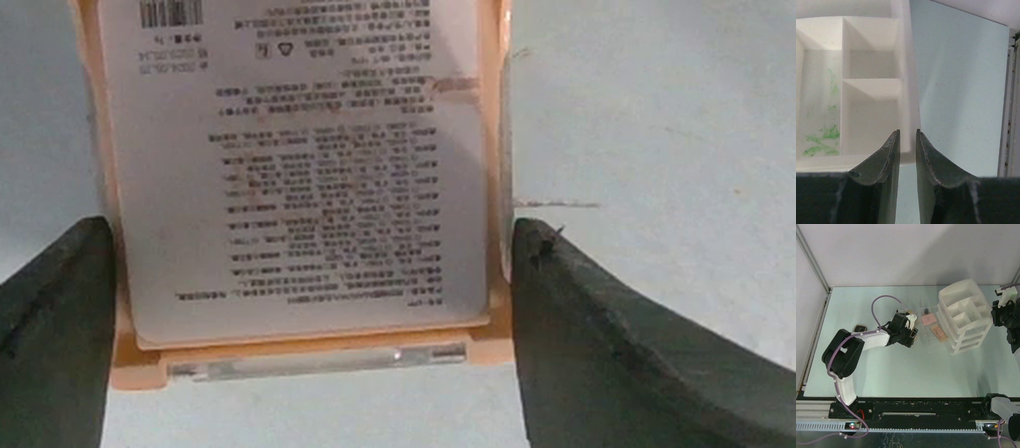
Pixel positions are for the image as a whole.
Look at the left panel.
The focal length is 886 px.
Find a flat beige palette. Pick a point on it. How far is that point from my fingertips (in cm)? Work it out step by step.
Where the fingertips would meet: at (317, 240), depth ~ 14.9 cm
Flat beige palette: at (305, 163), depth ~ 13.5 cm
Forward = object depth - fingertip depth = 13.5 - 14.9 = -1.4 cm
Right of the fingertips ~ -0.2 cm
Down from the fingertips ~ -1.3 cm
Total distance = sqrt(forward**2 + right**2 + down**2) = sqrt((-1.4)**2 + (-0.2)**2 + (-1.3)**2) = 1.9 cm
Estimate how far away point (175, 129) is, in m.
0.134
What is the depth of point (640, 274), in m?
0.157
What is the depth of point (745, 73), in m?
0.152
